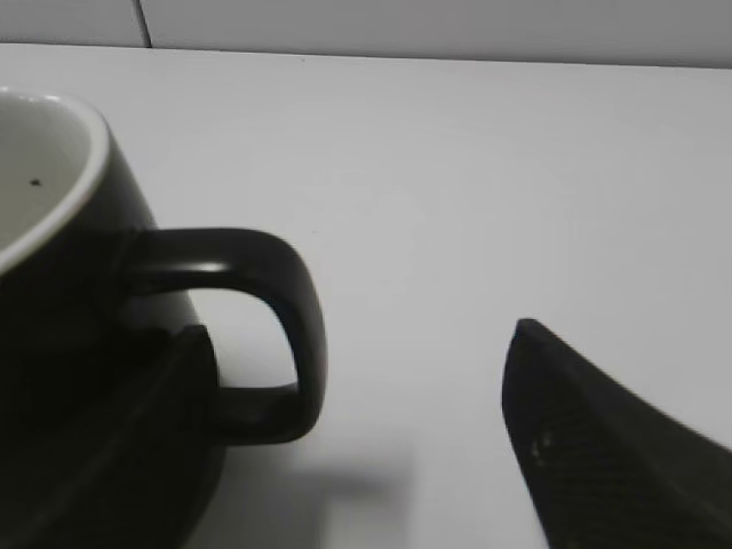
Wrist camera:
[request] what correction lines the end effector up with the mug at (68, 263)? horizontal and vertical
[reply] Left: 0.042 m / up: 0.039 m
